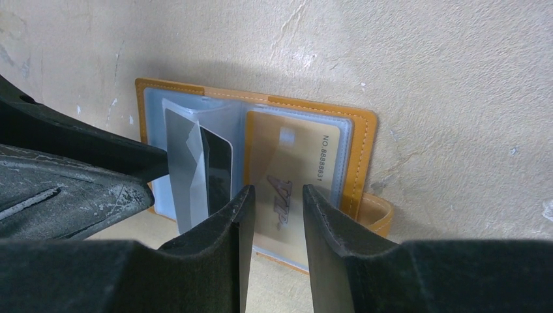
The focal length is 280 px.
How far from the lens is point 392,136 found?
0.133 metres

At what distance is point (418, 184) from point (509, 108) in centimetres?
4.7

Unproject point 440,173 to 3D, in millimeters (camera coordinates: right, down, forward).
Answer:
(72, 5, 128)

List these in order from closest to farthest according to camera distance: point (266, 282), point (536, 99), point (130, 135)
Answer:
1. point (536, 99)
2. point (266, 282)
3. point (130, 135)

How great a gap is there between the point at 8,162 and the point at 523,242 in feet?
0.492

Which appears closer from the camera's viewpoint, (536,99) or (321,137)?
(536,99)

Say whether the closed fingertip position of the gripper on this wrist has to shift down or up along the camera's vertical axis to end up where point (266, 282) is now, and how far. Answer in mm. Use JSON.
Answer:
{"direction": "down", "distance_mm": 69}

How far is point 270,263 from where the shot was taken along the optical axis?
18.9 centimetres

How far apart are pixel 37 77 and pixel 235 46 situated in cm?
23.3

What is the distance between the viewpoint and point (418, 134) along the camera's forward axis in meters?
0.128

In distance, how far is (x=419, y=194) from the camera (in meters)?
0.134

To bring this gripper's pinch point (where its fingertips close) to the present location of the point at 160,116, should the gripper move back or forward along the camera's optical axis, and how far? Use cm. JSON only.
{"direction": "forward", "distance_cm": 3.7}

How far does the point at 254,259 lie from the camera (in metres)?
0.196

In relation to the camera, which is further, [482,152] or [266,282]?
[266,282]

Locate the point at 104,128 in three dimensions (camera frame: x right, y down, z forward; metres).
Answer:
(-0.150, -0.028, 0.238)

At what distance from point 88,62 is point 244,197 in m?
0.199

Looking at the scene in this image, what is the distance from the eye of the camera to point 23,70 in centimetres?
27.6

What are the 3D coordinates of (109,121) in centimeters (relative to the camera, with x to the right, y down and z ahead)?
(-14.3, -3.3, 23.2)

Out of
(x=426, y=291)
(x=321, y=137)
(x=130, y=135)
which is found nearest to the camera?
(x=426, y=291)

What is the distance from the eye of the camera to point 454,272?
0.032 metres

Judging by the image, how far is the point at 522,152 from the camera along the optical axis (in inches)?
4.41

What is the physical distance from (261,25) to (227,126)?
56 millimetres

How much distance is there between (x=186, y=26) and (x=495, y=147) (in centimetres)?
17.5

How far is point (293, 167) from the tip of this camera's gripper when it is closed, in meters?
0.018

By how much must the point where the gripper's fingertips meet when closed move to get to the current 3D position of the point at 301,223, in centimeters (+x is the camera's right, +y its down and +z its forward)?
(1.3, 2.1, 1.7)

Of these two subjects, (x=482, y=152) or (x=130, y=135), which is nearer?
(x=482, y=152)

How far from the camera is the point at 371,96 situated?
0.436ft
